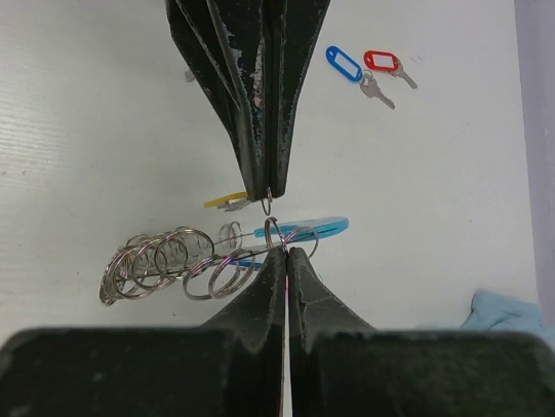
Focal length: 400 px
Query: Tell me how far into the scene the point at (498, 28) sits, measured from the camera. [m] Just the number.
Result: 0.591
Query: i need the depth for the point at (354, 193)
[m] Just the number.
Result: 0.400
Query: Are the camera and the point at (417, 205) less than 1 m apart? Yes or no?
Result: Yes.
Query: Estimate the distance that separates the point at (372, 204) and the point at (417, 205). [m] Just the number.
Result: 0.068
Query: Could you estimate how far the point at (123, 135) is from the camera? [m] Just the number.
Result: 0.293
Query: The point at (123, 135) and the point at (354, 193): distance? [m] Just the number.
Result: 0.220
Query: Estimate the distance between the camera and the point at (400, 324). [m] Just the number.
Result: 0.409
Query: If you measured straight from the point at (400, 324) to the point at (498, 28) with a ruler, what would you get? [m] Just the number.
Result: 0.480
